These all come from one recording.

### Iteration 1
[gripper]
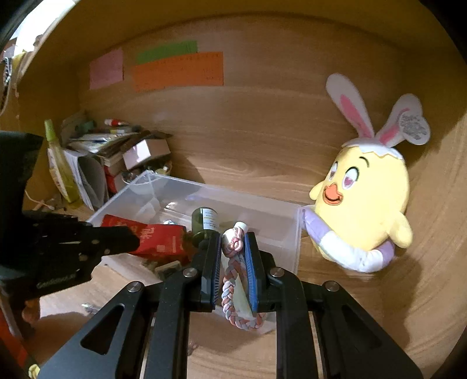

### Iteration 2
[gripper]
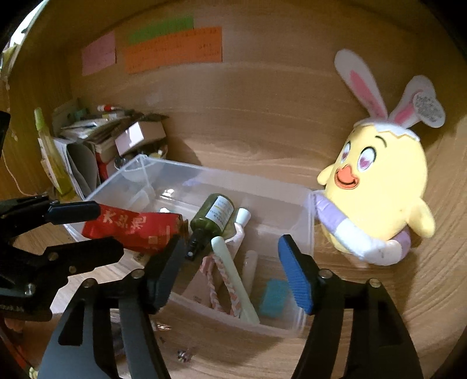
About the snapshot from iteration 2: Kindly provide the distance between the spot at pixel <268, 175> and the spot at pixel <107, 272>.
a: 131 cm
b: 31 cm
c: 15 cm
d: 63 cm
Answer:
b: 31 cm
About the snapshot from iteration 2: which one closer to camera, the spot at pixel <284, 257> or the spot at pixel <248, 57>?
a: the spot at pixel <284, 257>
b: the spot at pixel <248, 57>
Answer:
a: the spot at pixel <284, 257>
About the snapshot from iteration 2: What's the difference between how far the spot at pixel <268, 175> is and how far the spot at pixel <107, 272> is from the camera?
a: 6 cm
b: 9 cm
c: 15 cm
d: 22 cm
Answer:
c: 15 cm
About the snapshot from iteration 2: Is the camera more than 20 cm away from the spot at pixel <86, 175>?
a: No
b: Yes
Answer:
b: Yes
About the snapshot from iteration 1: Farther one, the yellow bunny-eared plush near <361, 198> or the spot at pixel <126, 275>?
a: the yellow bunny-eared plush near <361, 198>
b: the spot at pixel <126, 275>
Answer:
b: the spot at pixel <126, 275>
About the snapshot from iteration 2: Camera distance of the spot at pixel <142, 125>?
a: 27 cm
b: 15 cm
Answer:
a: 27 cm
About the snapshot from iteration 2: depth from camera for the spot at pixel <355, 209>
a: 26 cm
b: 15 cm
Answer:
b: 15 cm
